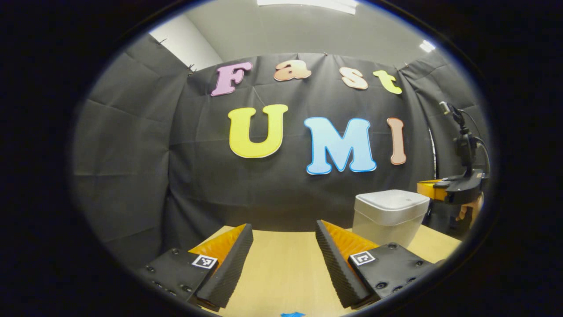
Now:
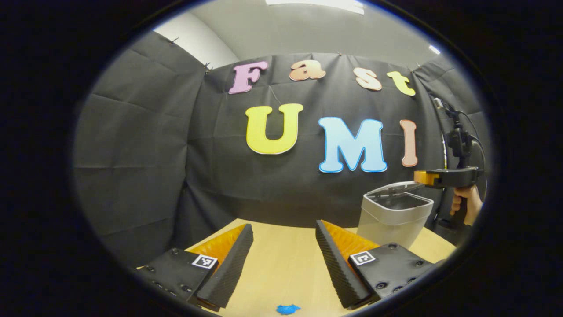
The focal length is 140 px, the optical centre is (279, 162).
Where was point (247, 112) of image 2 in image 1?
[230, 114]
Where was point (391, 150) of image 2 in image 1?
[379, 149]
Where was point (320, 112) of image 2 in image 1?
[305, 112]
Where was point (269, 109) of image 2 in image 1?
[252, 111]
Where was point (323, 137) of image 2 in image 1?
[310, 138]
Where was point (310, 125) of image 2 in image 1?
[296, 126]
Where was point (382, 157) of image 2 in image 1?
[371, 156]
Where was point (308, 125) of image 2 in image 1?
[294, 126]
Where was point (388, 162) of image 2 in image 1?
[377, 161]
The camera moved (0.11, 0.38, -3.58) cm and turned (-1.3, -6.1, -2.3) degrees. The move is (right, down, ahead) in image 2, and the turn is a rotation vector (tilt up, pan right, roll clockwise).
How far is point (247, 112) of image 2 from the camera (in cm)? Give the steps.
Match in image 1: (230, 114)
Lens distortion: too large to triangulate
Depth: about 85.9 cm
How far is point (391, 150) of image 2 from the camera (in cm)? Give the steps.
Match in image 1: (379, 149)
Lens distortion: too large to triangulate
Depth: about 69.6 cm
